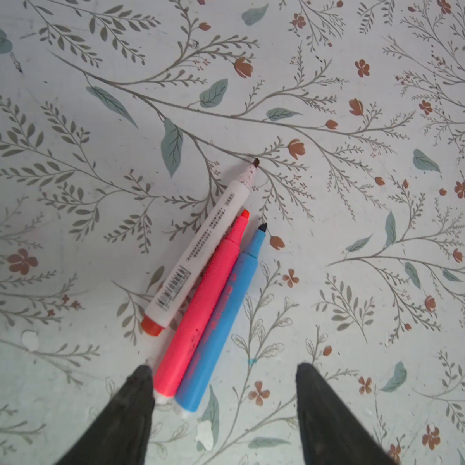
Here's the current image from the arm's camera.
Turning the photo upside down by spinning it 180 degrees, on which side would the stubby red cap located at (150, 326) appear, right or left?
right

Sliding the stubby red cap located at (150, 326) straight sideways out of the frame, which way is the longer trip, right or left?
right

